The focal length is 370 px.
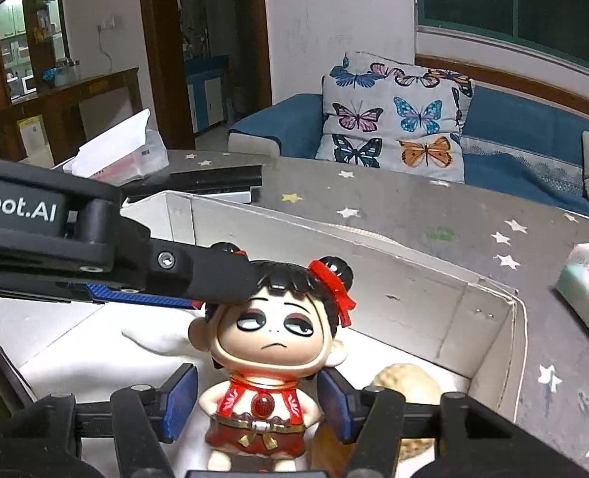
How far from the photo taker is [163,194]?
0.987 ft

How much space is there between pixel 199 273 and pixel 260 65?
2140 millimetres

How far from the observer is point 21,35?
2863mm

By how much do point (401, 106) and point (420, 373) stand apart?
1500 mm

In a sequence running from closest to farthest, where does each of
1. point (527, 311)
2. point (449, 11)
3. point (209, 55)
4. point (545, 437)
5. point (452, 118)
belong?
point (545, 437), point (527, 311), point (452, 118), point (449, 11), point (209, 55)

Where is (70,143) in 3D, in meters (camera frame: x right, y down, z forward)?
(-1.756, -0.822, 2.462)

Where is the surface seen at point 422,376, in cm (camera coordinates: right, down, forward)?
(6.1, 6.2, 15.5)

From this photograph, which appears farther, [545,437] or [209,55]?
[209,55]

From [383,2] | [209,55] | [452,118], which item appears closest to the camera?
[452,118]

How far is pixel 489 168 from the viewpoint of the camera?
1.515 m

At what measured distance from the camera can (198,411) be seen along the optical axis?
190 millimetres

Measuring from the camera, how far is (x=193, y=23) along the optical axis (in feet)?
10.584

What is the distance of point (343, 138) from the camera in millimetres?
1512

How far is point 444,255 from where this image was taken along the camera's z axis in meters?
0.339

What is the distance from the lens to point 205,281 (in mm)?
121

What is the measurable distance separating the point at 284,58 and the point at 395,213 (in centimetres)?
181.8

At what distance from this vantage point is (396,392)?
0.093 meters

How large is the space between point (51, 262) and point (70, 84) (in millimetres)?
2535

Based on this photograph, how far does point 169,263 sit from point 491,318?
0.574 ft

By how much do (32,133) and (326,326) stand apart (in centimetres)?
403.5

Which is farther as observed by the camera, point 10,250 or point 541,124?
point 541,124

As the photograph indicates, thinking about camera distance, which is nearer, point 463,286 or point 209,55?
point 463,286

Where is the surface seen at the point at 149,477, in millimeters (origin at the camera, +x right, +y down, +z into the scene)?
(-24, 41, 50)
